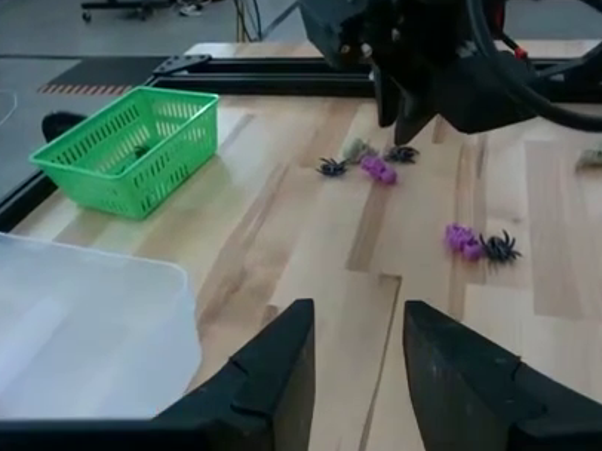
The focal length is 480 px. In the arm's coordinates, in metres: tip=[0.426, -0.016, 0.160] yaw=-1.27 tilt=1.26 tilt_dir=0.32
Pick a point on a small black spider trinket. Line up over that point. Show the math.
Small black spider trinket: at (501, 254)
Where the gripper would land: below the picture
Offset right in the picture ≈ 0.111 m
Offset up in the picture ≈ 0.189 m
Picture right, in the arm's axes = (cos(yaw), sin(yaw)) = (cos(-1.27), sin(-1.27)) = (0.296, -0.955)
Picture up, in the arm's axes = (-sin(yaw), cos(yaw)) = (0.955, 0.296)
Move = offset right × picture right + offset up × picture up = 0.111 × (0.296, -0.955) + 0.189 × (0.955, 0.296) = (0.213, -0.050) m
Target = tip + move = (0.426, -0.016) + (0.213, -0.050) = (0.639, -0.066) m
Distance to move = √(0.213² + (-0.050)²) = 0.219 m
Lined up before the move (within 0.02 m)? 0.219 ≥ 0.02, so no
